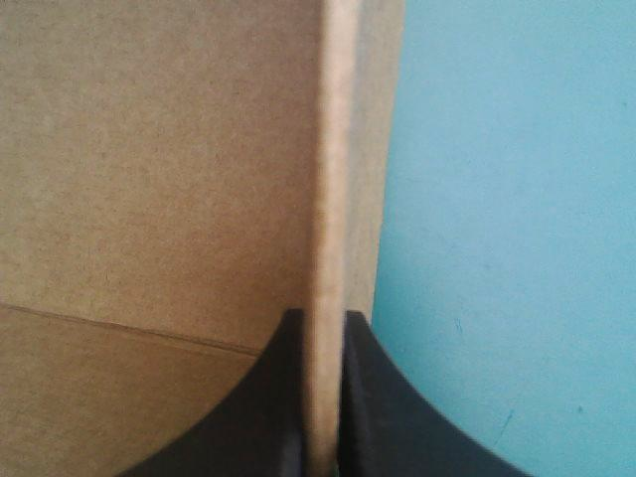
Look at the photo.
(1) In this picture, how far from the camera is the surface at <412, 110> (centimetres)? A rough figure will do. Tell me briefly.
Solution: The camera is separated from the surface at <412, 110> by 30 cm.
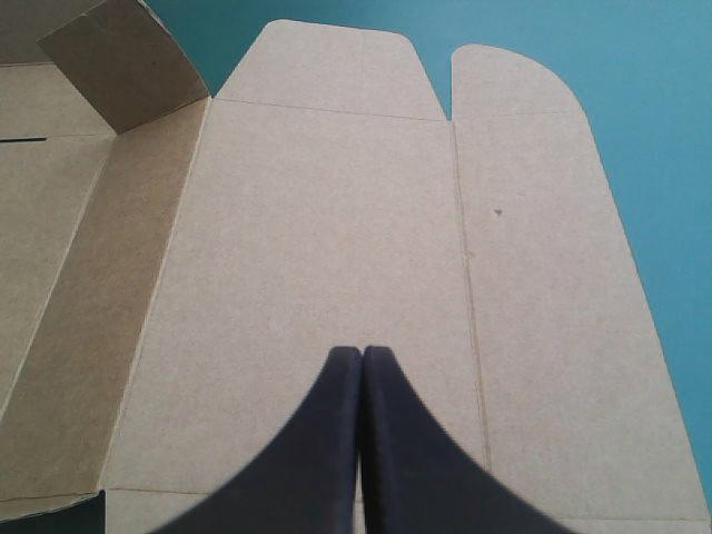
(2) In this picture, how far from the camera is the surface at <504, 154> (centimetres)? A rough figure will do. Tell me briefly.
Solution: The camera is separated from the surface at <504, 154> by 37 cm.
